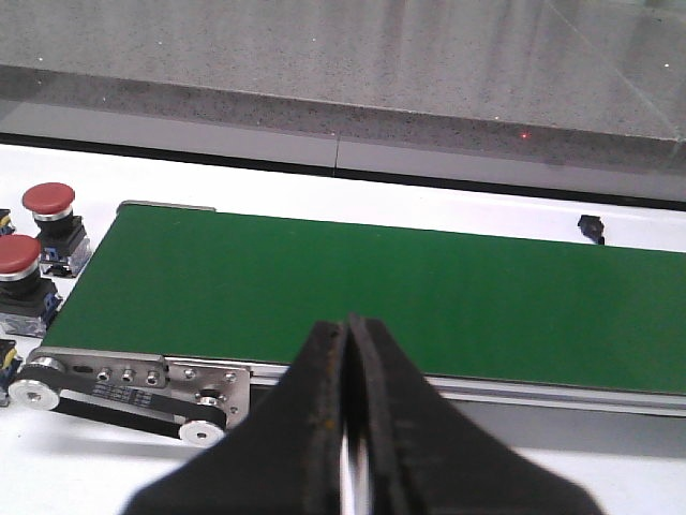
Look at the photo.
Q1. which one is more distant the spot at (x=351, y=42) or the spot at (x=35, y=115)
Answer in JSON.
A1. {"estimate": "spot at (x=351, y=42)"}

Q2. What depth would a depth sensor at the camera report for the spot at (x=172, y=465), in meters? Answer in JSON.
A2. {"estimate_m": 0.342}

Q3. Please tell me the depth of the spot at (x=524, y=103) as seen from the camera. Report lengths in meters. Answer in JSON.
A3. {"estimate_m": 0.614}

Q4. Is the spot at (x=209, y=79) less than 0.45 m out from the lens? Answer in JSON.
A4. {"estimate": false}

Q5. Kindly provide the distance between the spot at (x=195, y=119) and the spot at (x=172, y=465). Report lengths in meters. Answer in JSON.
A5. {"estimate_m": 0.372}

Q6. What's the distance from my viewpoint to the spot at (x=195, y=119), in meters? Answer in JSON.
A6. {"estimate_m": 0.585}

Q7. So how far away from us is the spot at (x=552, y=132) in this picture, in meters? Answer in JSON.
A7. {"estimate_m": 0.575}

